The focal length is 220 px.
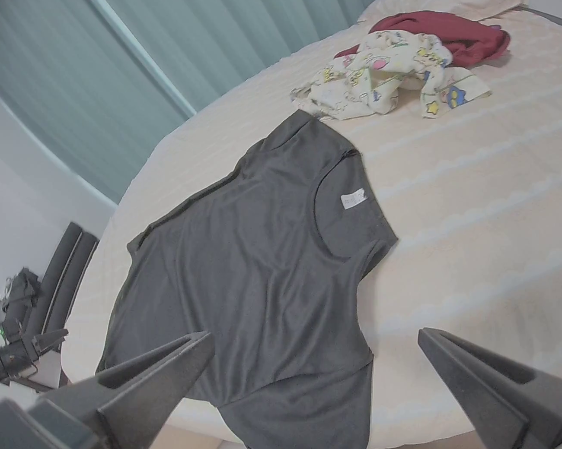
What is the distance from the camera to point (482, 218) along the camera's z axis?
0.172 metres

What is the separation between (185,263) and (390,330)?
1.172 ft

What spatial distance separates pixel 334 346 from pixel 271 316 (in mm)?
83

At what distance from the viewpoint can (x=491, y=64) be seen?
0.260m

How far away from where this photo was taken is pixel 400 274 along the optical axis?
196 mm

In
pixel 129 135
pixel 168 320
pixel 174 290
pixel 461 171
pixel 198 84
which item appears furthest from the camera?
pixel 129 135

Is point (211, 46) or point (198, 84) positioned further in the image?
point (198, 84)

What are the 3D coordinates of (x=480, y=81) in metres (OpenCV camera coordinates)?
(0.313, -0.235, 0.234)

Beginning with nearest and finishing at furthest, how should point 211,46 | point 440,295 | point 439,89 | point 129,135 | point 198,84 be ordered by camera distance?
point 440,295, point 439,89, point 211,46, point 198,84, point 129,135

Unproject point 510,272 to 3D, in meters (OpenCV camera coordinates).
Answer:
(0.202, 0.044, 0.134)

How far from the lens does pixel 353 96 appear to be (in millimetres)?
369

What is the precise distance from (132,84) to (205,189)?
164.3 cm

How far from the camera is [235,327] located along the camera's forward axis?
0.261 m

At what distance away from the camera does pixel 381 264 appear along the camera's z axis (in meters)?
0.212

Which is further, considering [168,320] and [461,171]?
[168,320]

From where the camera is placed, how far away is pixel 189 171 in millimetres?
692

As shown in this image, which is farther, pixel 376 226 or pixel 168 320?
pixel 168 320

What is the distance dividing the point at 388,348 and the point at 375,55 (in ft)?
1.449

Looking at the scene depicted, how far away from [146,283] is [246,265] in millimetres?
297

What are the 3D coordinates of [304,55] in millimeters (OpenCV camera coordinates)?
(90, -782, 876)

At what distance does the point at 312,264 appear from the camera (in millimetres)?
255

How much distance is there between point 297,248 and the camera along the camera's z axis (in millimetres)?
281

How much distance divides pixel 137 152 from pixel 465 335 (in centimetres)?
242.1
